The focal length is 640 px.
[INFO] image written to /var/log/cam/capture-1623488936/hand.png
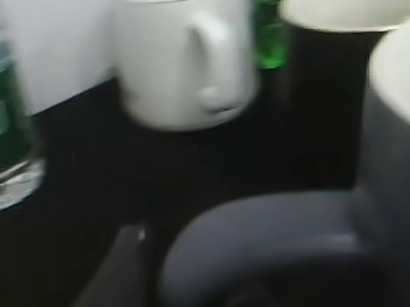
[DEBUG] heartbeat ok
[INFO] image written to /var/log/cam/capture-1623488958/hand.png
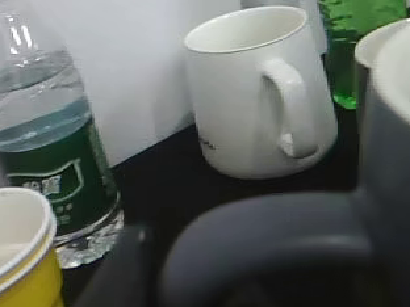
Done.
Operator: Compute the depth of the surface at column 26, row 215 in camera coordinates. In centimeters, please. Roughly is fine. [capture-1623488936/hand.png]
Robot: ~33 centimeters
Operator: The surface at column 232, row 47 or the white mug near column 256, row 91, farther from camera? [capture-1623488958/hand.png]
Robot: the surface at column 232, row 47
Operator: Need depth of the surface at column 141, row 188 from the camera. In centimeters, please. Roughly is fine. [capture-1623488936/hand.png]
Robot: ~34 centimeters
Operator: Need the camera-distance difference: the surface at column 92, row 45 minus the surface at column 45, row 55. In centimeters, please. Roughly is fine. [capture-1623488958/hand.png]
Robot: ~10 centimeters
